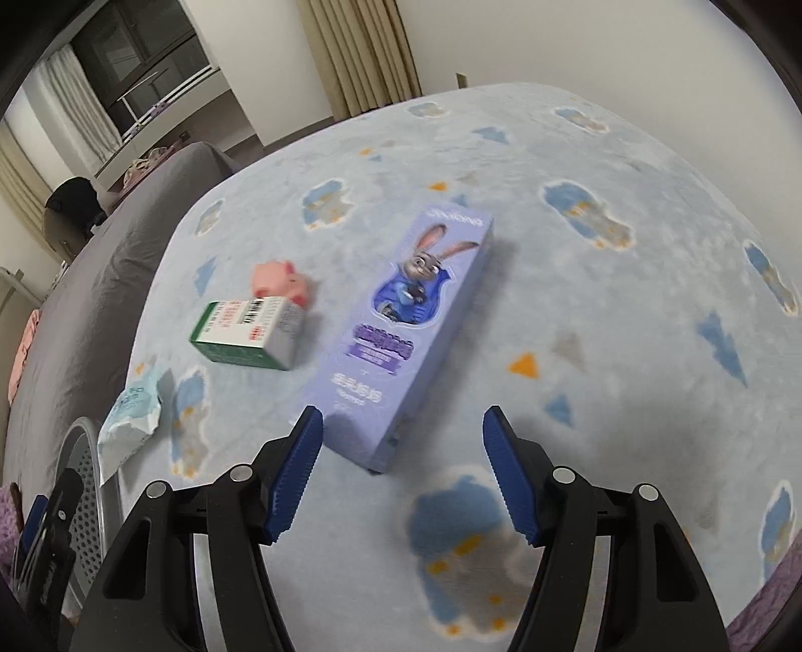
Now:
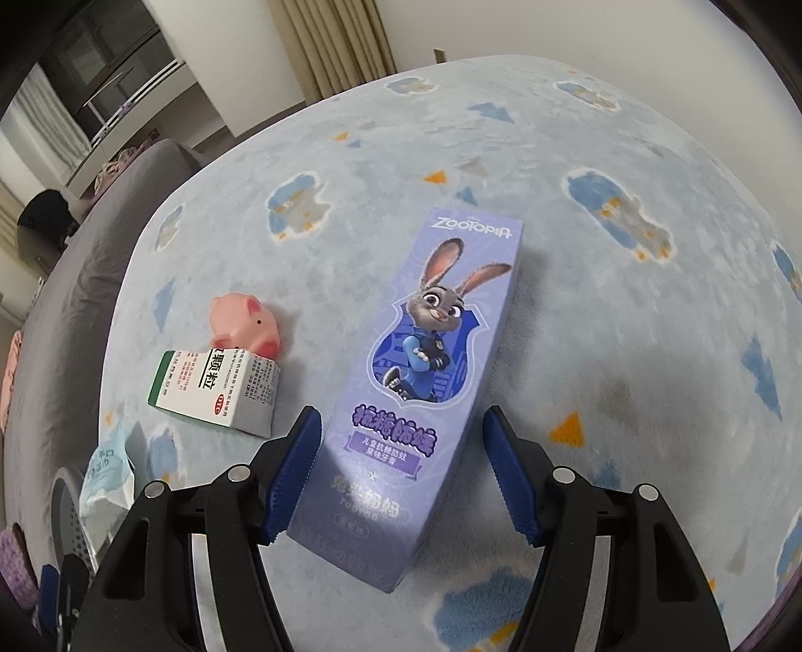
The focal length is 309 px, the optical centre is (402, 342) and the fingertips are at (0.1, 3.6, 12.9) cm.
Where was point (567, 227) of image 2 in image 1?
[538, 224]
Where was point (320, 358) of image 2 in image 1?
[336, 312]
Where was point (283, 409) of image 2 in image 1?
[303, 347]
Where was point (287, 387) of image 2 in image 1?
[308, 332]
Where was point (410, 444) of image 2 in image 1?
[394, 351]
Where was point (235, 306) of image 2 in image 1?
[274, 269]
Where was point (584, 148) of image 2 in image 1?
[566, 164]
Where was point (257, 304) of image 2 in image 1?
[292, 268]
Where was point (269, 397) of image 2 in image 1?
[295, 335]
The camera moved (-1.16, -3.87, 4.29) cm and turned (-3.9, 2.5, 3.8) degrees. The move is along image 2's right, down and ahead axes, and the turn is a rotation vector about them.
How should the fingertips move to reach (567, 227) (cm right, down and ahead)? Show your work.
In image 1: (538, 224)
Lens distortion: too large to triangulate
Depth by eye ≈ 15.0 cm
Right of the camera ≈ 9.5 cm
Down from the camera ≈ -6.5 cm
From the fingertips = (right, down, depth) - fingertips = (9.5, -6.5, 15.0) - (0.1, 3.6, 12.9) = (9.4, -10.1, 2.1) cm
Between the fingers? no
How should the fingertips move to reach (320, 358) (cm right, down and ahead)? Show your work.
In image 1: (336, 312)
Lens distortion: small
Corrected for the turn = (336, 312) rotated by (3.9, -2.5, -3.8) degrees = (319, 295)
Parallax in y = 295 - 358 = -63 px
Pixels from centre = 295 - 342 = -47 px
Depth = (focal length × move down - pixels from centre × move ahead) / parallax = (309 × (-3.87) - (-47) × 4.29) / (-63) = (-1195.83 - (-201.63)) / (-63) = -994.2 / (-63) = 15.8 cm
Right of the camera = (x - centre x) × depth / focal length = (320 - 402) × 15.8 / 309 = -4.2 cm
Down from the camera = (y - centre y) × depth / focal length = (358 - 342) × 15.8 / 309 = 0.8 cm
From the fingertips = (right, down, depth) - fingertips = (-4.2, 0.8, 15.8) - (0.1, 3.6, 12.9) = (-4.3, -2.8, 2.9) cm
Between the fingers? no
